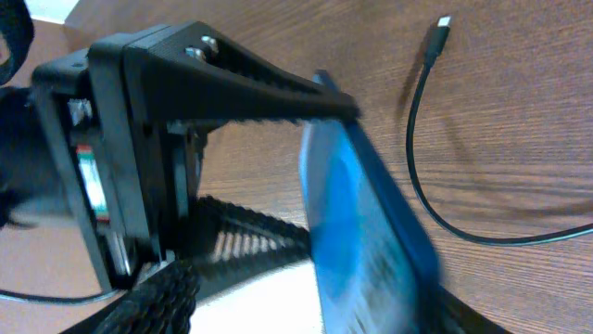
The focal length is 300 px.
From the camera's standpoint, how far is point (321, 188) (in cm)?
13.8

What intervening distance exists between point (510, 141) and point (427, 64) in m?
0.069

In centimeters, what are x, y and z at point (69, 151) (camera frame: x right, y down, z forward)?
(-7.2, -0.5, 9.5)

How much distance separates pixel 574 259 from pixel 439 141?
9.8 cm

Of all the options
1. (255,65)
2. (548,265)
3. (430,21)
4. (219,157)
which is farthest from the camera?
(219,157)

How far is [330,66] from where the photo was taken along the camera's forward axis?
0.844ft

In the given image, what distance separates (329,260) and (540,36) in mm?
172

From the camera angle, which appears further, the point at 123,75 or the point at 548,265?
the point at 548,265

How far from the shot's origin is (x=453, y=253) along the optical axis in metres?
0.209

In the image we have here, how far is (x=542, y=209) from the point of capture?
0.573 ft

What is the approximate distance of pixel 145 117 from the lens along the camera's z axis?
0.091 metres

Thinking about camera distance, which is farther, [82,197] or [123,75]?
[82,197]

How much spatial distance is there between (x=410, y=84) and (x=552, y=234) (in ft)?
0.406

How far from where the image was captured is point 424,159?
0.215m

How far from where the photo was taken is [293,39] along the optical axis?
0.917 ft

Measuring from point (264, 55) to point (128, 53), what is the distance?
23.9 centimetres

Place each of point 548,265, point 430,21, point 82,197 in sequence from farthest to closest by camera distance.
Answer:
1. point 430,21
2. point 548,265
3. point 82,197

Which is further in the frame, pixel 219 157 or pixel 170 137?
pixel 219 157

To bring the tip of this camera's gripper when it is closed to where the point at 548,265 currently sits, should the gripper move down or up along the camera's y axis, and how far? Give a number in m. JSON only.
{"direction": "down", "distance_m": 0.024}

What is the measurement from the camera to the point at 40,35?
27.00 inches

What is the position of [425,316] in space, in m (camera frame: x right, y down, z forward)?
(0.028, 0.032, 0.064)

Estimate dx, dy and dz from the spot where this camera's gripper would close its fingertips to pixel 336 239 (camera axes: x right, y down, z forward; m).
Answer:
(0.017, -0.006, 0.022)

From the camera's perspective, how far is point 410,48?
21.3 cm

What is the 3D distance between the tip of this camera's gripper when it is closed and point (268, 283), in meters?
0.266

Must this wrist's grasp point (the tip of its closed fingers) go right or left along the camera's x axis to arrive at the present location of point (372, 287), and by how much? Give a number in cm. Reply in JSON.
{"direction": "right", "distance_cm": 2.2}

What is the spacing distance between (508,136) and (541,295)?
0.098 m

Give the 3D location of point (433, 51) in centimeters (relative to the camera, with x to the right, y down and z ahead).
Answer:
(9.0, -7.4, 19.4)
